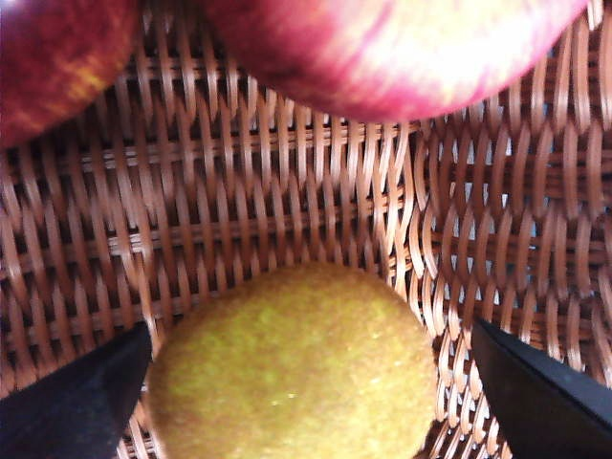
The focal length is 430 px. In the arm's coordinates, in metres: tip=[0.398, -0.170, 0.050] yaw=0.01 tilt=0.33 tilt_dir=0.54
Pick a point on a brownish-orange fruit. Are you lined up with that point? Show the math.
Brownish-orange fruit: pixel (292, 367)
Spot straight below the gripper: (316, 334)
Offset right in the picture ~ -0.012 m
Offset up in the picture ~ 0.002 m
Picture right, in the arm's axes = (cos(yaw), sin(yaw)) = (cos(0.01), sin(0.01)) = (1.000, 0.010)
Picture up, in the arm's axes = (-sin(yaw), cos(yaw)) = (-0.010, 1.000)
Move = offset right * picture right + offset up * picture up = -0.012 * (1.000, 0.010) + 0.002 * (-0.010, 1.000) = (-0.012, 0.002) m
New position = tip + move = (0.398, -0.170) + (-0.012, 0.002) = (0.386, -0.168) m
Length of the move = sqrt((-0.012)**2 + 0.002**2) = 0.012 m
Lined up (within 0.02 m)? 0.012 < 0.02, so yes
